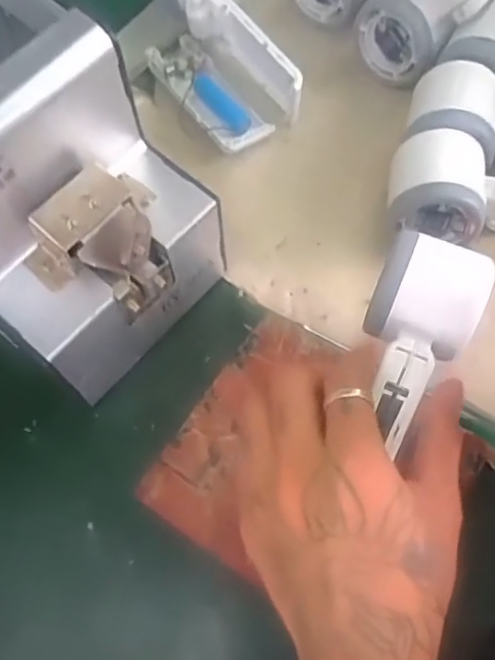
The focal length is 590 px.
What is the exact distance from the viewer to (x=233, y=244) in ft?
1.32

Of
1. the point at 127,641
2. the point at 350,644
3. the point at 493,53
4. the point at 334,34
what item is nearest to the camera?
the point at 350,644

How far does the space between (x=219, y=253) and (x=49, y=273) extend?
10.2 centimetres

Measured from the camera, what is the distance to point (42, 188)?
0.31 meters

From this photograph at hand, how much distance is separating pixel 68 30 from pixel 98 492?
231mm

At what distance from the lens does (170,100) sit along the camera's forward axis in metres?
0.45

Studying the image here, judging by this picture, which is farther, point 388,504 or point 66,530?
point 66,530

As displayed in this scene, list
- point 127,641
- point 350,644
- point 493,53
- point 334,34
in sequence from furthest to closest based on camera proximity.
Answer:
1. point 334,34
2. point 493,53
3. point 127,641
4. point 350,644

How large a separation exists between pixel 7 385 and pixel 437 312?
256mm

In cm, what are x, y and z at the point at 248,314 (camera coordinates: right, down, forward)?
(0.2, -0.5, 38.3)

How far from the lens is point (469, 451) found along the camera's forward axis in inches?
11.80

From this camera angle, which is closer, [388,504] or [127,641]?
[388,504]

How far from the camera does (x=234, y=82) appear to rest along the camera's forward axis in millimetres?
455

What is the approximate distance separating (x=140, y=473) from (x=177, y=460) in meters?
0.05

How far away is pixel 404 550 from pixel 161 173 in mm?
229

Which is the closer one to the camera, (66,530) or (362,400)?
(362,400)

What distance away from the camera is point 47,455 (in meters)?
0.35

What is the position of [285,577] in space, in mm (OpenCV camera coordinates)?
(17, 105, 232)

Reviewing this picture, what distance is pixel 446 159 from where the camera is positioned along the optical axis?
0.38 meters

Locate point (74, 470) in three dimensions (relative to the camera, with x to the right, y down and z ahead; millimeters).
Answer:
(-102, 87, 347)

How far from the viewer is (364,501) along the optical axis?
21.7 centimetres

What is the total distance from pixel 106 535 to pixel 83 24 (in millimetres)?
254

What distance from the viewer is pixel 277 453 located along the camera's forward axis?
0.25m
